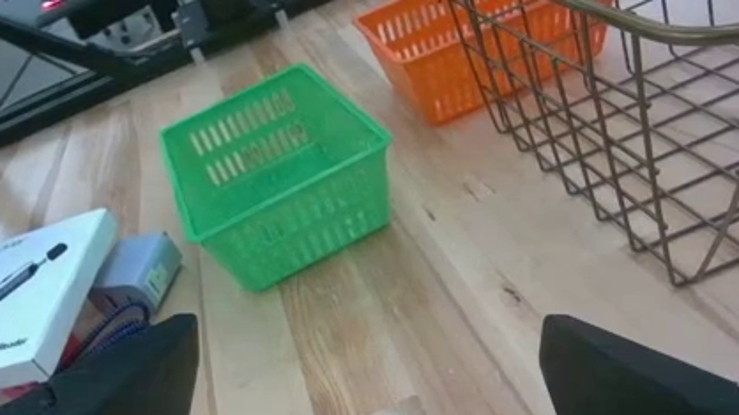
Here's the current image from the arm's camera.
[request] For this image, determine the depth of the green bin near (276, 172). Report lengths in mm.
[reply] 409 mm
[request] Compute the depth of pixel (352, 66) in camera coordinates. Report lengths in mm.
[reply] 519 mm
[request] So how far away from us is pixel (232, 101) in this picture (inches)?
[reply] 15.1 in
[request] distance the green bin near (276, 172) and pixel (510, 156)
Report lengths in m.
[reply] 0.161 m
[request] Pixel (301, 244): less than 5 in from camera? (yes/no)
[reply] no
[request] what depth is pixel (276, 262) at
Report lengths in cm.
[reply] 30.2 cm
